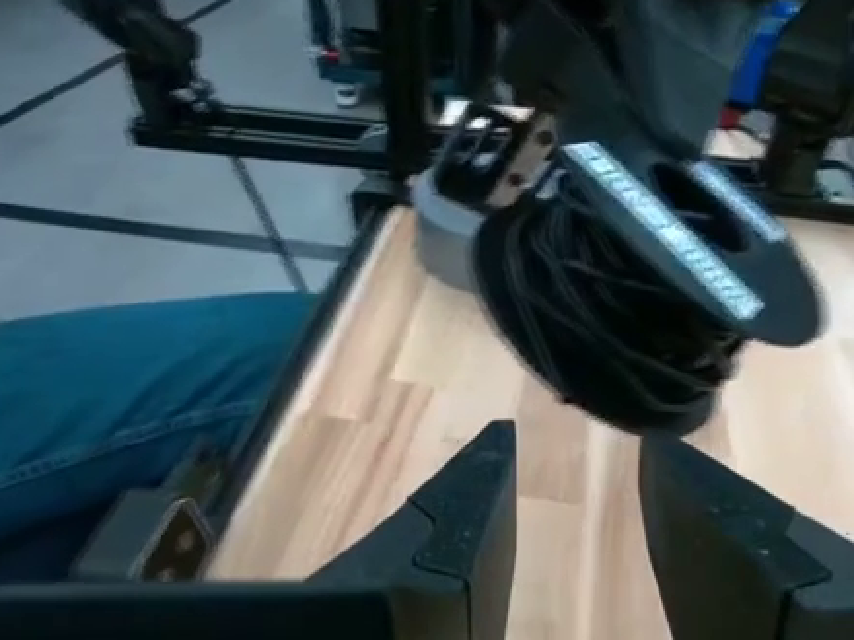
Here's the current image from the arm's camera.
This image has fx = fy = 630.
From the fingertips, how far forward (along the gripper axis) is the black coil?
Still 1.0 cm.
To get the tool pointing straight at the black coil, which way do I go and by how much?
Shift it 0.8 cm to the right and 1.6 cm up.
